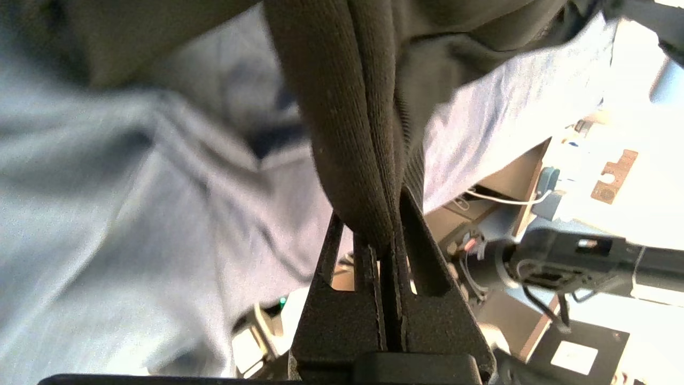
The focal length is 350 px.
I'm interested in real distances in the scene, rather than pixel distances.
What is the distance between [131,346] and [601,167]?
1.714 m

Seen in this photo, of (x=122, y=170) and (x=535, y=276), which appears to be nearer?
(x=122, y=170)

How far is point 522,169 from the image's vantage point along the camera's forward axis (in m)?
1.268

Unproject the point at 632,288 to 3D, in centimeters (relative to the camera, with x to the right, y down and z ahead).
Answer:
(38.2, 12.1, 45.7)

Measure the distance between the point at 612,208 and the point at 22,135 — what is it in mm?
1818

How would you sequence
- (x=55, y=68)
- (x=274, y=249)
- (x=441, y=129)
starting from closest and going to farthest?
1. (x=55, y=68)
2. (x=274, y=249)
3. (x=441, y=129)

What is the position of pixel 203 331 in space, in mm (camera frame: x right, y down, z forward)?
(-104, 100, 257)

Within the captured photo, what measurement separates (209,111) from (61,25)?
6.4cm

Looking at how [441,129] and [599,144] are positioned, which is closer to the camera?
[441,129]

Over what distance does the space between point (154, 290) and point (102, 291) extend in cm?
2.7

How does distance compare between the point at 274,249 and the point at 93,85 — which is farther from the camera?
the point at 274,249

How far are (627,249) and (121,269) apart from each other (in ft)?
1.899

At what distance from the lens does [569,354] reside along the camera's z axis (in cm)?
99.5

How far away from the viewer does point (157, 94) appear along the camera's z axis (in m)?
0.148

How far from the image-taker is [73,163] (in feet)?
0.454

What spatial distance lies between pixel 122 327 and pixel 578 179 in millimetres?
1583

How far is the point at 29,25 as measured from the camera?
11.7 centimetres

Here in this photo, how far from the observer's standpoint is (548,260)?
49.5cm

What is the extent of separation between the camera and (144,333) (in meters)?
0.240

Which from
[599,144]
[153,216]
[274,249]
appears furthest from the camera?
[599,144]

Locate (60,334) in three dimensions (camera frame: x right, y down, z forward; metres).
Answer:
(-0.156, 0.076, 0.190)

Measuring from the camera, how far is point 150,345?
256mm

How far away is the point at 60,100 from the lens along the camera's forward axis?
130 mm
